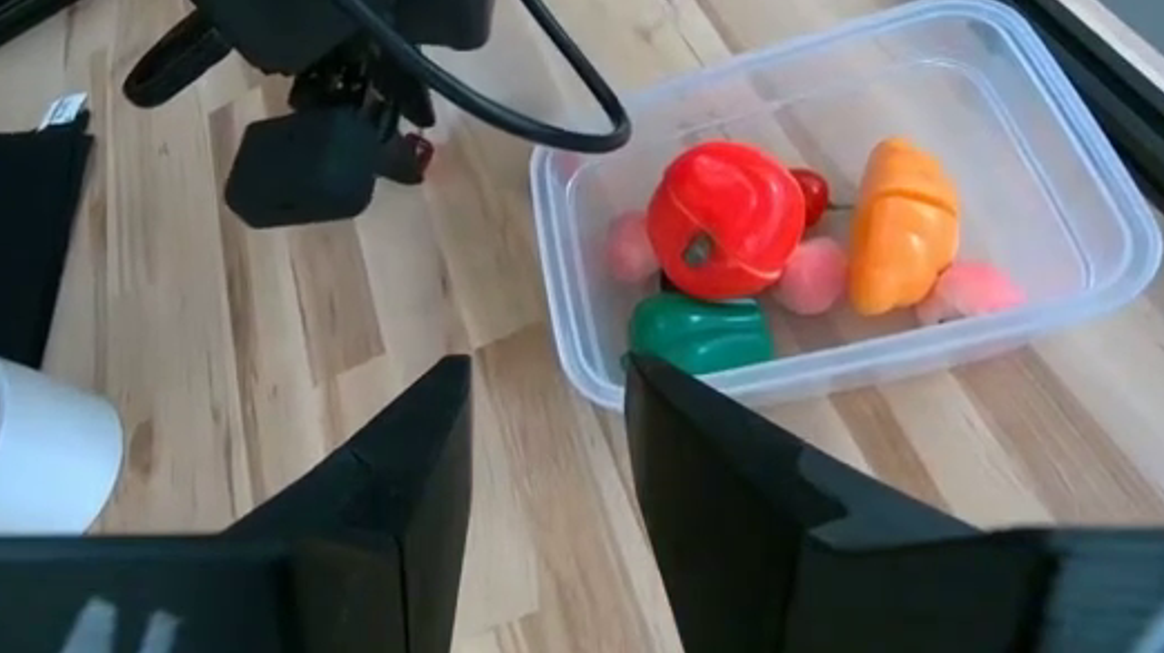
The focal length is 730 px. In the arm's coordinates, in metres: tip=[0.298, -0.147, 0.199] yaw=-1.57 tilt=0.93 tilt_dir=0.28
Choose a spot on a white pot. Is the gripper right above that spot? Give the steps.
White pot: at (41, 482)
Going straight down, the gripper lands at: (702, 560)
Gap right in the picture ≈ -0.309 m
Gap up in the picture ≈ 0.041 m
Picture right, in the arm's axes = (cos(yaw), sin(yaw)) = (cos(-1.57), sin(-1.57)) = (0.001, -1.000)
Picture up, in the arm's axes = (-sin(yaw), cos(yaw)) = (1.000, 0.001)
Move = gap right × picture right + gap up × picture up = -0.309 × (0.001, -1.000) + 0.041 × (1.000, 0.001) = (0.041, 0.309) m
New position = tip + move = (0.298, -0.147) + (0.041, 0.309) = (0.339, 0.162) m
Length of the move = √(0.041² + 0.309²) = 0.312 m
Lined up (within 0.02 m)? 0.312 ≥ 0.02, so no
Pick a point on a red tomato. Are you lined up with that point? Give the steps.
Red tomato: at (725, 206)
Going straight down, the gripper lands at: (702, 560)
Gap right in the picture ≈ 0.030 m
Gap up in the picture ≈ 0.109 m
Picture right, in the arm's axes = (cos(yaw), sin(yaw)) = (cos(-1.57), sin(-1.57)) = (0.001, -1.000)
Picture up, in the arm's axes = (-sin(yaw), cos(yaw)) = (1.000, 0.001)
Move = gap right × picture right + gap up × picture up = 0.030 × (0.001, -1.000) + 0.109 × (1.000, 0.001) = (0.109, -0.030) m
New position = tip + move = (0.298, -0.147) + (0.109, -0.030) = (0.407, -0.177) m
Length of the move = √(0.109² + (-0.030)²) = 0.113 m
Lined up (within 0.02 m)? 0.113 ≥ 0.02, so no
